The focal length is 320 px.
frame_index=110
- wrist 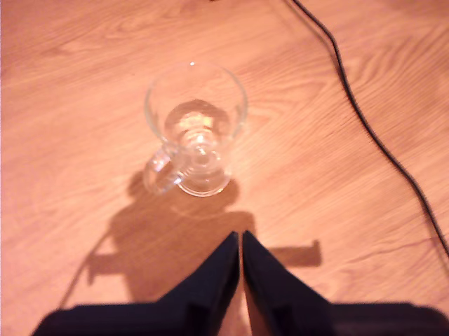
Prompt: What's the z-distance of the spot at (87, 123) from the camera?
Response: About 309 millimetres.

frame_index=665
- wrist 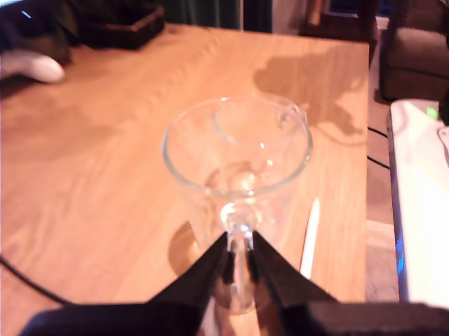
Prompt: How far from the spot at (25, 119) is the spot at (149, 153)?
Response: About 187 millimetres.

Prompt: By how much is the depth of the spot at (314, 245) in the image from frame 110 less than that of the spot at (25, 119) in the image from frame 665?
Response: 134 millimetres.

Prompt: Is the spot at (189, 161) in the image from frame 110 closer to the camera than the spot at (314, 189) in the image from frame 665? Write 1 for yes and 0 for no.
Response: 1

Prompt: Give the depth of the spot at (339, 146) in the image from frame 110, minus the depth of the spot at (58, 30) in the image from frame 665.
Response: -209 millimetres.

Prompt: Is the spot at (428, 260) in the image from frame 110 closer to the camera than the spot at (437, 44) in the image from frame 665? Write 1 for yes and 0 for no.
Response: 1

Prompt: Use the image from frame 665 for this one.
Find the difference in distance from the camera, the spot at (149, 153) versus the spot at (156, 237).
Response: About 84 millimetres.

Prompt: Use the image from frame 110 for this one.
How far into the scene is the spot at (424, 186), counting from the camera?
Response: About 303 millimetres.

